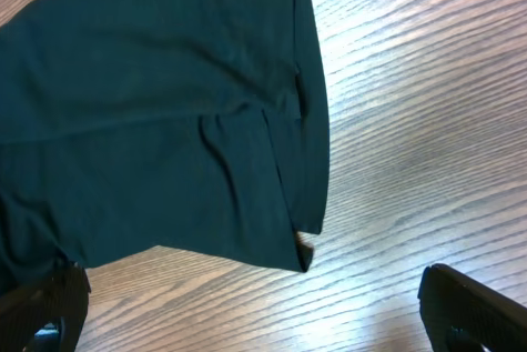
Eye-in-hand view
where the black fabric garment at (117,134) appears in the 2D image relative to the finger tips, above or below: Above.
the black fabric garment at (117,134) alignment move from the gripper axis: Left by 14 centimetres, then down by 7 centimetres.
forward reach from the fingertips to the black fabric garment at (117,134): 27 centimetres.
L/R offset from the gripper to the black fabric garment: Left by 14 centimetres.
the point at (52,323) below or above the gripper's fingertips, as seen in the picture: Below.
